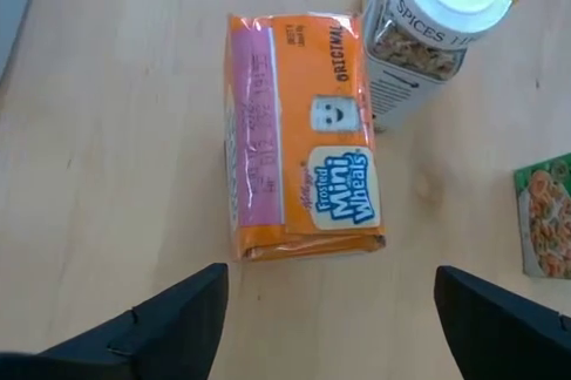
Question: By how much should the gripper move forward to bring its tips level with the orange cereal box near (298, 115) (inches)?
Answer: 0.3

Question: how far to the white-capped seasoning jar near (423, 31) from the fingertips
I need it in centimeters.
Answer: 10.0

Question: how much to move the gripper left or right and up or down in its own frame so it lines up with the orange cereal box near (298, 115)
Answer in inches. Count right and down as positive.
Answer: (-0.4, -1.8)

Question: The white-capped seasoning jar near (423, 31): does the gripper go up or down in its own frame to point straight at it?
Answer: up

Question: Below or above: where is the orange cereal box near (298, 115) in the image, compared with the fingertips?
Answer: Above.

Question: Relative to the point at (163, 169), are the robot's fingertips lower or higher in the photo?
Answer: Lower.

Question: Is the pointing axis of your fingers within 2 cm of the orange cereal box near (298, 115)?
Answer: No.

